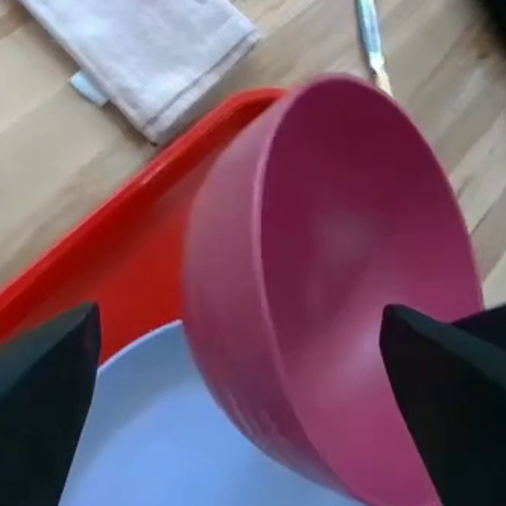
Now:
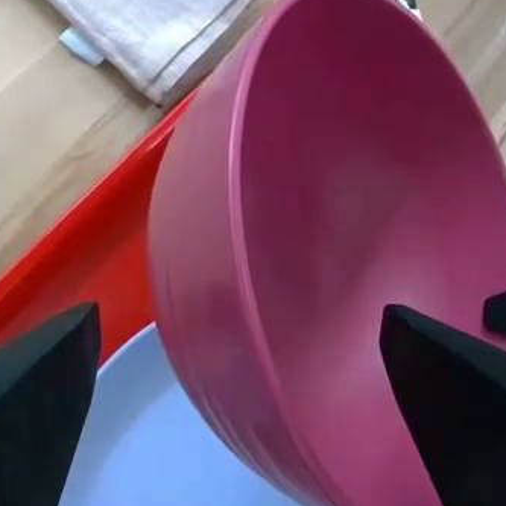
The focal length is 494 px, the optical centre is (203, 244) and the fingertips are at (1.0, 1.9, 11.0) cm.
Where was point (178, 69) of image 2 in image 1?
[173, 112]
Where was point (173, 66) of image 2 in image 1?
[169, 110]
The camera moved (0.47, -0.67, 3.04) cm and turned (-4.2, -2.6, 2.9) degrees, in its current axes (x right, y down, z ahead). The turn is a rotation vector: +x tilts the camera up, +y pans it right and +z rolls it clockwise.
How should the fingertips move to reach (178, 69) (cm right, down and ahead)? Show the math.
Match in image 1: (173, 112)
Lens distortion: small
Corrected for the turn = (173, 112) rotated by (4.2, 2.6, -2.9) degrees = (187, 74)
Parallax in x = 187 - 178 = 9 px, too small to triangulate
Depth by eye ~ 29.2 cm
Right of the camera = (x - centre x) * depth / focal length = (178 - 203) * 29.2 / 494 = -1.5 cm
Down from the camera = (y - centre y) * depth / focal length = (69 - 244) * 29.2 / 494 = -10.3 cm
Offset = (right, down, depth) - fingertips = (-1.5, -10.3, 29.2) - (1.0, 1.9, 11.0) = (-2.5, -12.2, 18.2) cm
Between the fingers? no
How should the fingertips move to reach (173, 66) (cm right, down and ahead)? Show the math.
Match in image 1: (169, 110)
Lens distortion: small, but there's too little parallax to triangulate reliably
Depth by eye ~ 29.1 cm
Right of the camera = (x - centre x) * depth / focal length = (173 - 203) * 29.1 / 494 = -1.8 cm
Down from the camera = (y - centre y) * depth / focal length = (66 - 244) * 29.1 / 494 = -10.5 cm
Offset = (right, down, depth) - fingertips = (-1.8, -10.5, 29.1) - (1.0, 1.9, 11.0) = (-2.8, -12.4, 18.1) cm
Between the fingers? no
